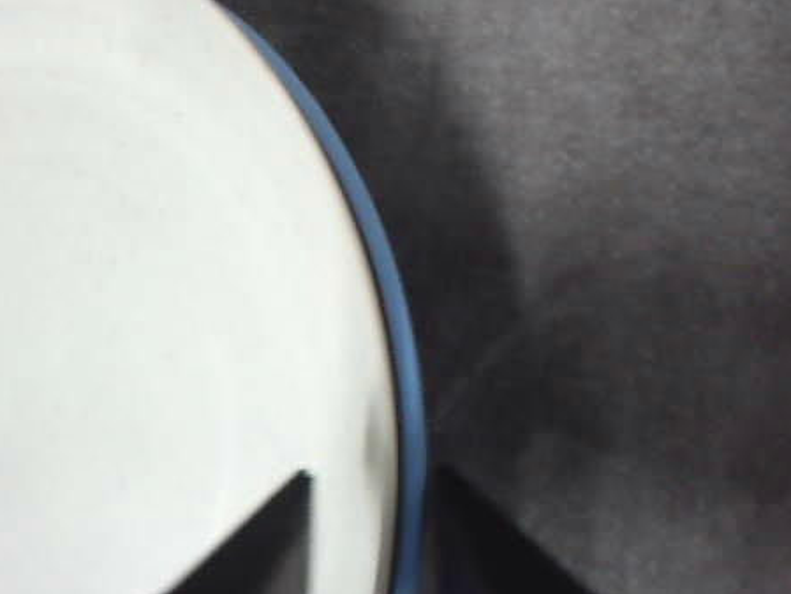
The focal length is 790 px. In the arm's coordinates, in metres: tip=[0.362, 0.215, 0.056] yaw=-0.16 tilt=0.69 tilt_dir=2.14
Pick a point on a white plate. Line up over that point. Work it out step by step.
White plate: at (57, 326)
Where the gripper would land: (376, 495)
Error right in the image ≈ -0.082 m
Error up in the image ≈ 0.030 m
Image right, in the arm's axes = (cos(yaw), sin(yaw)) = (cos(-0.16), sin(-0.16)) = (0.987, -0.159)
Image up, in the arm's axes = (-sin(yaw), cos(yaw)) = (0.159, 0.987)
Move = error right × image right + error up × image up = -0.082 × (0.987, -0.159) + 0.030 × (0.159, 0.987) = (-0.076, 0.043) m
New position = tip + move = (0.362, 0.215) + (-0.076, 0.043) = (0.286, 0.258) m
Distance to move = √((-0.076)² + 0.043²) = 0.087 m
Lined up before moving (within 0.02 m)? 0.087 ≥ 0.02, so no
